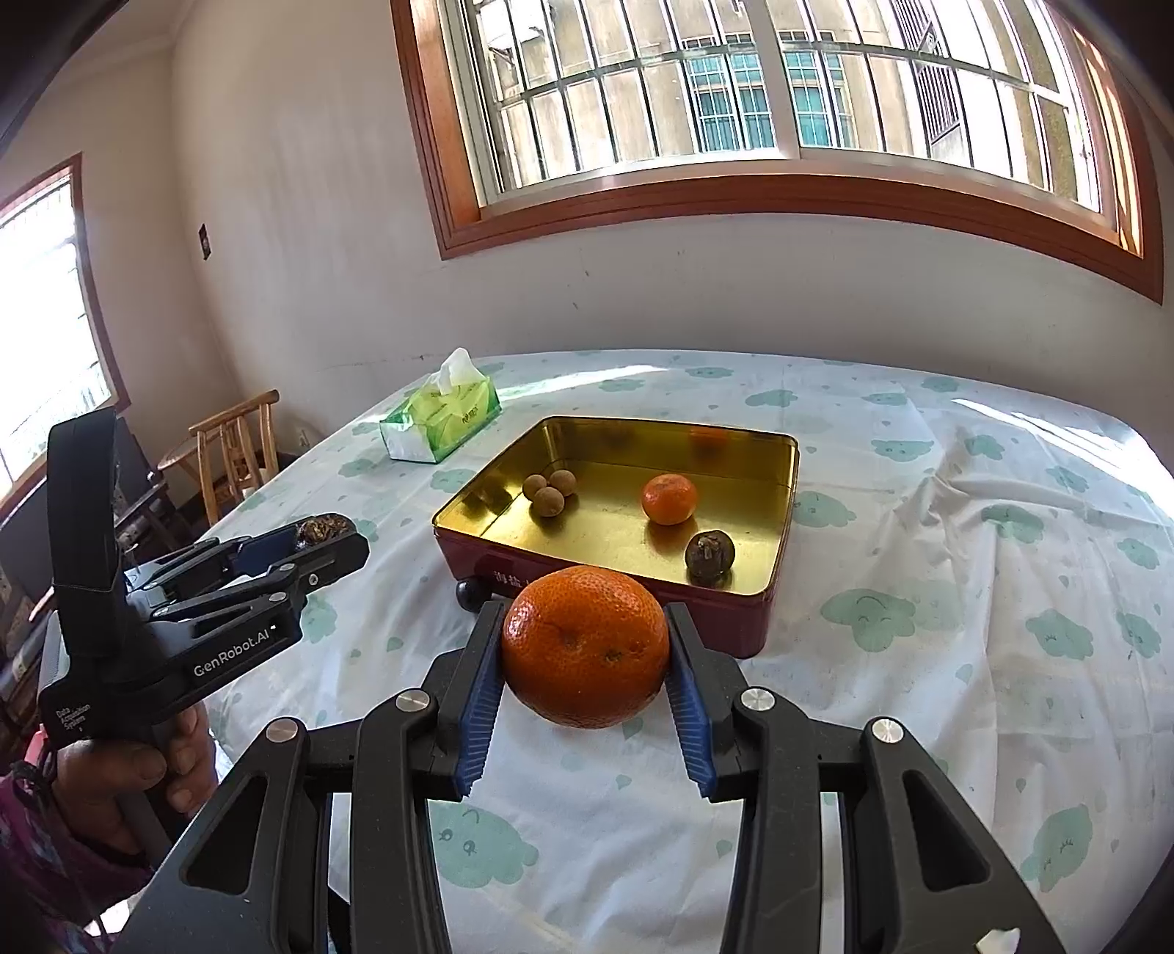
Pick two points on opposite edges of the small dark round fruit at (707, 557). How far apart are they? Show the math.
True size ≈ 3.4 cm
Edges: (685, 562), (735, 552)
Size in the image = sqrt((735 - 685)^2 + (562 - 552)^2) = 51 px
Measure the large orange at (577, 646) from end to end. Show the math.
True size ≈ 3.9 cm
Edges: (501, 646), (668, 646)
Size in the image = 668 - 501 = 167 px
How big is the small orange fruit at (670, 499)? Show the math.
True size ≈ 4.3 cm
Edges: (641, 499), (698, 499)
Size in the image = 698 - 641 = 57 px
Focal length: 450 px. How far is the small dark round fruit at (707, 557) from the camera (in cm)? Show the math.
Distance = focal length * true size / size in the image = 450 * 3.4 / 51 = 30.0 cm
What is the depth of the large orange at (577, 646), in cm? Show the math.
Distance = focal length * true size / size in the image = 450 * 3.9 / 167 = 10.5 cm
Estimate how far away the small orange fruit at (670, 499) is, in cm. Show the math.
Distance = focal length * true size / size in the image = 450 * 4.3 / 57 = 33.9 cm
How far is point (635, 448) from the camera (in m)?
0.41
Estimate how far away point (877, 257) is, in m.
0.52
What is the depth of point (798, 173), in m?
0.51
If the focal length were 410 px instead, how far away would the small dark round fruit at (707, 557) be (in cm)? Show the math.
Distance = focal length * true size / size in the image = 410 * 3.4 / 51 = 27.3 cm
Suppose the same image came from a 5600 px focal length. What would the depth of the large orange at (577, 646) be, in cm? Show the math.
Distance = focal length * true size / size in the image = 5600 * 3.9 / 167 = 130.8 cm
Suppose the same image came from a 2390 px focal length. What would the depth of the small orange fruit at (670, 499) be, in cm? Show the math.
Distance = focal length * true size / size in the image = 2390 * 4.3 / 57 = 180.3 cm
